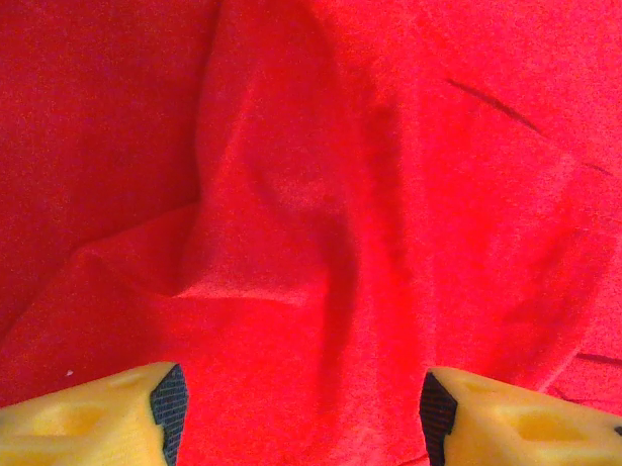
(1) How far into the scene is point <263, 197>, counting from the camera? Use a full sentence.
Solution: Point <263, 197> appears at a camera distance of 11.1 cm.
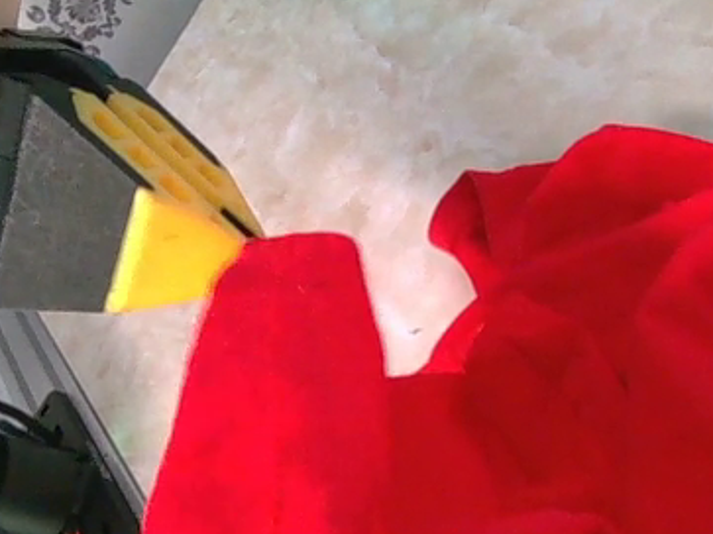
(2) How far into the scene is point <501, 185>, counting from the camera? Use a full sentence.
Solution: Point <501, 185> appears at a camera distance of 32.8 cm.
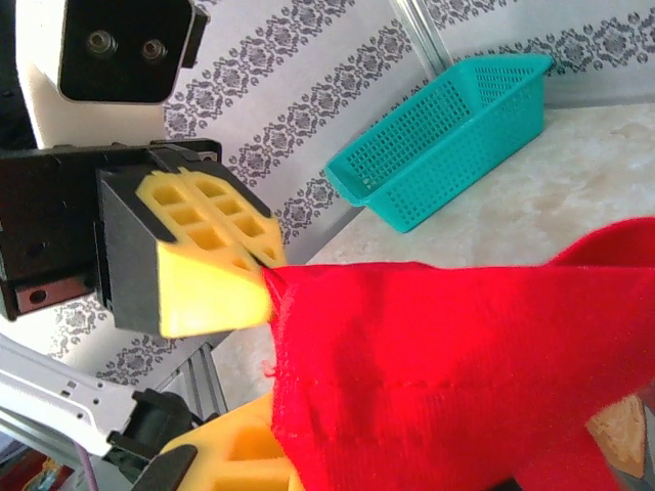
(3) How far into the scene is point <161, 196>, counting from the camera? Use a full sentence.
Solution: Point <161, 196> appears at a camera distance of 14.1 cm.
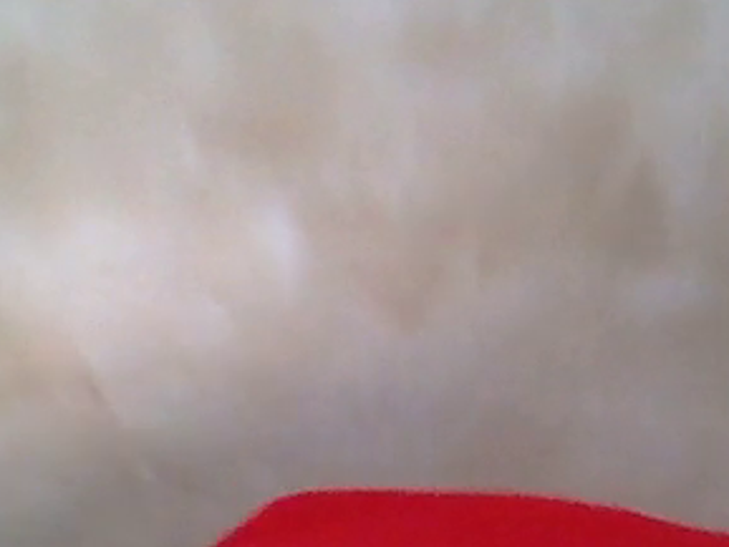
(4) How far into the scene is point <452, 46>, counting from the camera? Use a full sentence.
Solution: Point <452, 46> appears at a camera distance of 21.8 cm.
